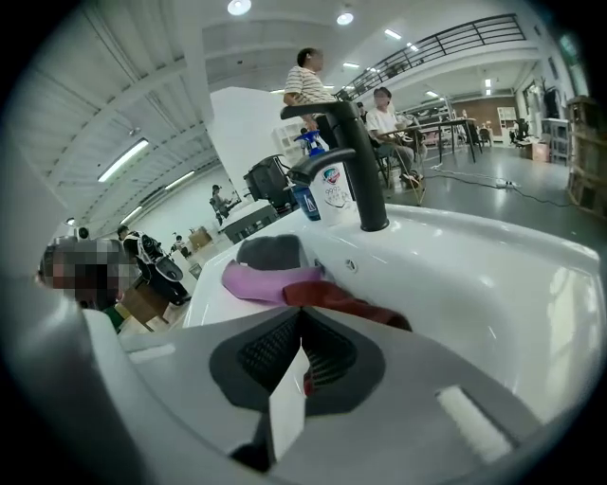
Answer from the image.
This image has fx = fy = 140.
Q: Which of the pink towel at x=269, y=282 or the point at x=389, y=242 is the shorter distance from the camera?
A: the point at x=389, y=242
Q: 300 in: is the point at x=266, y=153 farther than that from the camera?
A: nope
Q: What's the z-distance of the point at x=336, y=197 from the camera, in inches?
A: roughly 9.4 in
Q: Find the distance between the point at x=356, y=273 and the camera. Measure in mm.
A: roughly 204 mm
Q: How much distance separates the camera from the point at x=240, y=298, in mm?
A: roughly 250 mm
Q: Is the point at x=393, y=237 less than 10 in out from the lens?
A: yep
